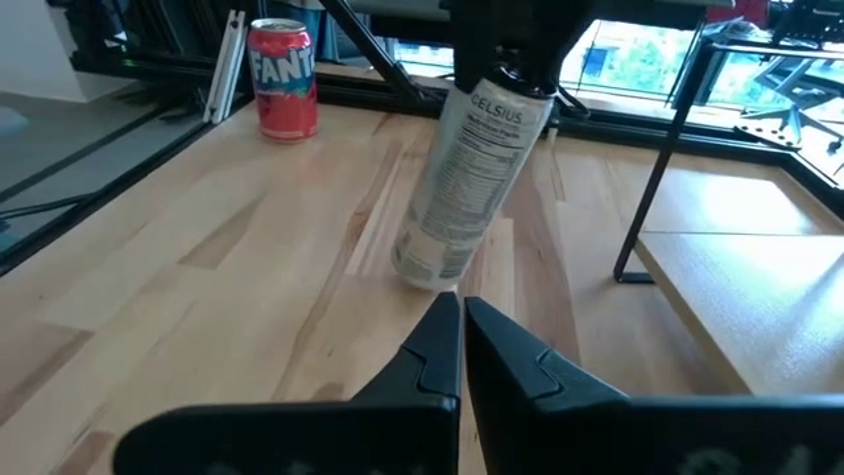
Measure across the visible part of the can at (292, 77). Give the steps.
Real size ≈ 6.3 cm
Endpoints: (254, 83), (314, 75)
Apparent size = √((314 − 254)² + (83 − 75)²) = 61 px
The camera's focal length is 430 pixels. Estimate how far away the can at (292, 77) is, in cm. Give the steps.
Depth = focal length × real size ÷ apparent size = 430 × 6.3 ÷ 61 = 44.4 cm
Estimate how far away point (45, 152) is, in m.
2.218
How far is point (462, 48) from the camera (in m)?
0.213
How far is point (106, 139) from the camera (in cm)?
239.1
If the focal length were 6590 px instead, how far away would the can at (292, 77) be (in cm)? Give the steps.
Depth = focal length × real size ÷ apparent size = 6590 × 6.3 ÷ 61 = 680.6 cm
